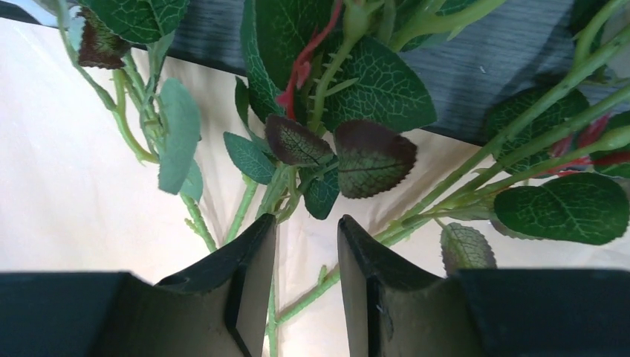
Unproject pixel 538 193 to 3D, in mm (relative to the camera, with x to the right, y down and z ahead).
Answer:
(71, 3, 99)

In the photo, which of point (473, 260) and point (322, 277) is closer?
point (473, 260)

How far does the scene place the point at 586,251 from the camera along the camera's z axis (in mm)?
137

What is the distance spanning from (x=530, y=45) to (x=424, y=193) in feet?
0.227

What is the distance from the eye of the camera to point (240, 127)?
15.2 cm

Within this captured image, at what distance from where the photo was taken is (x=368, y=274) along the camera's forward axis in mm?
77

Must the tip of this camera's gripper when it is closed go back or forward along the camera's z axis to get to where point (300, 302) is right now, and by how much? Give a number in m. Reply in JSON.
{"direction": "forward", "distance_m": 0.062}

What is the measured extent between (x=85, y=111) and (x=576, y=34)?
0.214 metres

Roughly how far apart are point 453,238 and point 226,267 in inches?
3.01

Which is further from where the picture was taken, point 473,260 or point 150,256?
point 150,256

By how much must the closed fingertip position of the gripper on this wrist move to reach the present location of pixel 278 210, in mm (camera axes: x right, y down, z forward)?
(-12, -5, 4)

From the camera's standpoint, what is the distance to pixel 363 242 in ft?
0.342

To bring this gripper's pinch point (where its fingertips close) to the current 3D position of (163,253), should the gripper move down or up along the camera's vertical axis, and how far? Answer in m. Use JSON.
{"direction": "down", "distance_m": 0.031}

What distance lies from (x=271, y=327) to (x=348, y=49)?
0.665 ft

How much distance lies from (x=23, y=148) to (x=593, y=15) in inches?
11.03

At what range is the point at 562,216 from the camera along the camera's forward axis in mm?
91

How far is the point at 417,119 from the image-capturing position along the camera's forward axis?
0.098 m

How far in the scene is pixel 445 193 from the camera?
0.141 metres

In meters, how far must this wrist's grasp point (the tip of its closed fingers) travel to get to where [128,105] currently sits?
0.098

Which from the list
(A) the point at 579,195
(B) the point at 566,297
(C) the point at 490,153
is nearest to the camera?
(B) the point at 566,297

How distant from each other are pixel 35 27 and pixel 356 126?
0.164 m

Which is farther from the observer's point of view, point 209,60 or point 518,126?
point 209,60

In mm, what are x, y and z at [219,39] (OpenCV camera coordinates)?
(-38, -60, 134)

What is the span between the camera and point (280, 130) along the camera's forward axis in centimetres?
9.3

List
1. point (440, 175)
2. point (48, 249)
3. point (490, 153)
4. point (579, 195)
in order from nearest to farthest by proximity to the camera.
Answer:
point (579, 195), point (490, 153), point (440, 175), point (48, 249)

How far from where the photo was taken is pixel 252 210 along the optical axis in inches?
6.97

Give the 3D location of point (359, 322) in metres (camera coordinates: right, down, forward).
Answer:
(0.012, 0.035, 0.081)
